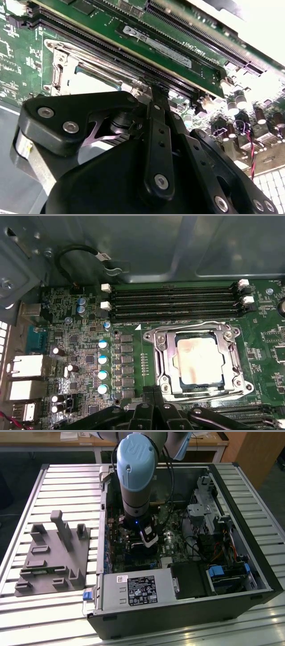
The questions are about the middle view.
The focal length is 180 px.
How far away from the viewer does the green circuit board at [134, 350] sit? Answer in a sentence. Seen from the camera, the green circuit board at [134, 350] lies at a depth of 177 millimetres.
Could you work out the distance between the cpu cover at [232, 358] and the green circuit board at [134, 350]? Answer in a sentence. The estimated distance from the green circuit board at [134, 350] to the cpu cover at [232, 358] is 97 millimetres.
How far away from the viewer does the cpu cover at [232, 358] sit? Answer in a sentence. The camera is separated from the cpu cover at [232, 358] by 173 millimetres.
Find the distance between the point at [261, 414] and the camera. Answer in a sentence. The point at [261, 414] appears at a camera distance of 159 millimetres.
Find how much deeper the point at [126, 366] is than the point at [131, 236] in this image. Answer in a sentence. Compared with the point at [131, 236], the point at [126, 366] is farther from the lens by 26 millimetres.
